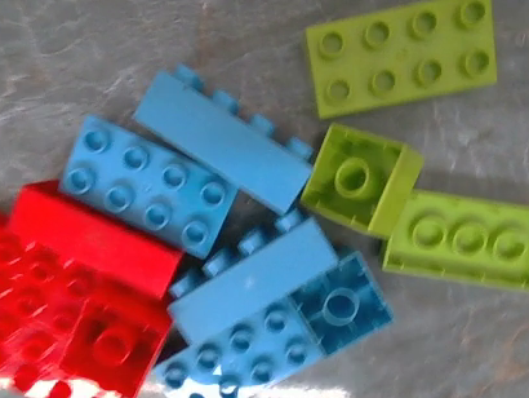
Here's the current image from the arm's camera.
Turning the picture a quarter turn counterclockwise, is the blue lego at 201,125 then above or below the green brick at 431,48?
below
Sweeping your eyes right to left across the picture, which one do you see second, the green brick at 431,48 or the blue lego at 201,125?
the blue lego
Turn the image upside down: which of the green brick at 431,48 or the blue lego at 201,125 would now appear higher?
the blue lego
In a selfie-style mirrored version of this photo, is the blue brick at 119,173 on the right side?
yes
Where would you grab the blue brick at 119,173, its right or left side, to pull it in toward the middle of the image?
right
